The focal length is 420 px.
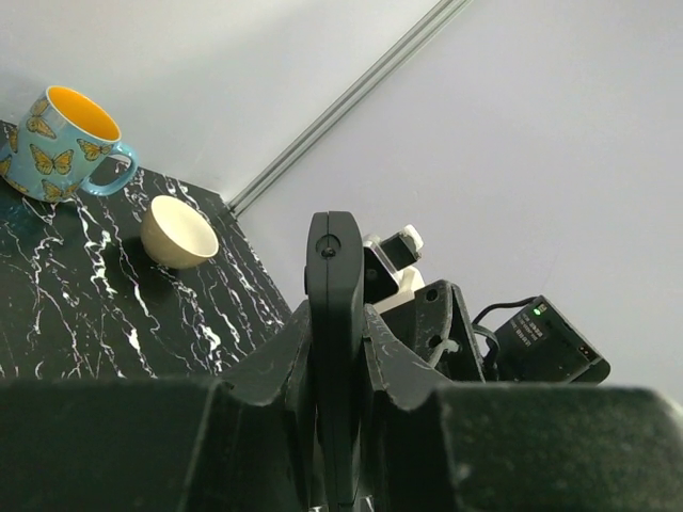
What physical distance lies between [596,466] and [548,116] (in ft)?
2.773

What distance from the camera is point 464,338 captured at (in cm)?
22.3

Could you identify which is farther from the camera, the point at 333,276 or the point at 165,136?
the point at 165,136

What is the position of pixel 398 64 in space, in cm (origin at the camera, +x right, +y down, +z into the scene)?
(11.7, -41.2, 87.3)

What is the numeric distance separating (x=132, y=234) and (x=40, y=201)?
0.406 ft

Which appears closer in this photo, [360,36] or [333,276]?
[333,276]

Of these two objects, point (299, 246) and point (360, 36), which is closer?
point (360, 36)

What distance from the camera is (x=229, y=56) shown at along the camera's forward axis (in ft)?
2.166

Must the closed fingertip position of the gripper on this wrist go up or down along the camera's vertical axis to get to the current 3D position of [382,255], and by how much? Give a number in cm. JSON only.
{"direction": "up", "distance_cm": 2.2}

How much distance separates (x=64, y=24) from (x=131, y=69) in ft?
0.323

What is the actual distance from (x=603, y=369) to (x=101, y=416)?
1.059 ft

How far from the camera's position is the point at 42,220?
0.482 m

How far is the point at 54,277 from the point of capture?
1.454 feet

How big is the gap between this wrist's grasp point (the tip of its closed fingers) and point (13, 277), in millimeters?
413

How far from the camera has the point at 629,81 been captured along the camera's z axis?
699 millimetres

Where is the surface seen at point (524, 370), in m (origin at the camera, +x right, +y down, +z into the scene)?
(0.119, 0.073, 0.272)

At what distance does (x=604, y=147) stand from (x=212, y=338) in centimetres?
71.2

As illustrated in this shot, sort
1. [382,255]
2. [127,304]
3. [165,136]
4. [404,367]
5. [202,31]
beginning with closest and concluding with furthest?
[404,367] → [382,255] → [127,304] → [202,31] → [165,136]

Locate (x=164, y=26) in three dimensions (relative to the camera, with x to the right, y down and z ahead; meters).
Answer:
(-0.244, -0.321, 0.564)

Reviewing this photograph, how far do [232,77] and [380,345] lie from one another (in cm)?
70.5

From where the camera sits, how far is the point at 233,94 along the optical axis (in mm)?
729

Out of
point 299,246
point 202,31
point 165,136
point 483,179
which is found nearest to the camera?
point 202,31

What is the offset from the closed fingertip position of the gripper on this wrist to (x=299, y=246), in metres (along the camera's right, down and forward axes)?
(-0.095, -0.048, 0.776)

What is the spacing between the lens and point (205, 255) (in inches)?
23.29

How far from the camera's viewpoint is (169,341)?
514mm

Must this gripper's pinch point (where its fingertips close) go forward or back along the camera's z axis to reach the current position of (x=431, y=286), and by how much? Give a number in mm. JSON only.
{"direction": "forward", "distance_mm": 90}

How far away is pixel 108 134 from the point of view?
20.22 inches
